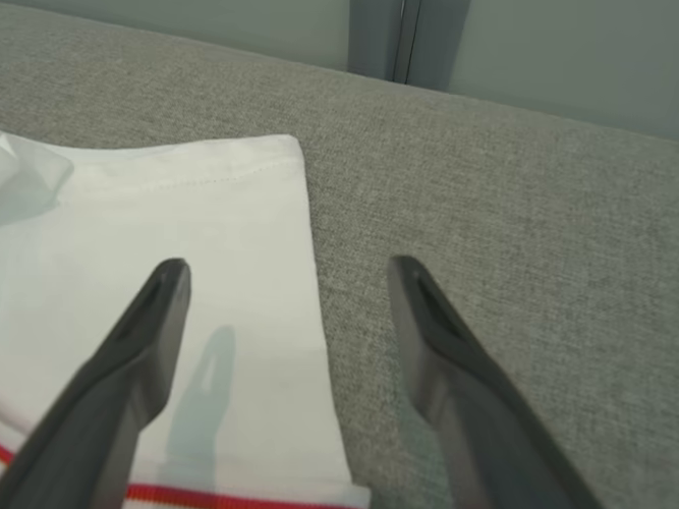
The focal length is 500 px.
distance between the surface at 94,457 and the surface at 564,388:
106 mm
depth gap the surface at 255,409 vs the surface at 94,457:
53 mm
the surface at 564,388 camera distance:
127 mm
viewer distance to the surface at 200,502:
106 mm
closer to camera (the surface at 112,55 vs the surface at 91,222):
the surface at 91,222
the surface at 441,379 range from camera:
79 mm
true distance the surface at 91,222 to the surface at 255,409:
73 mm
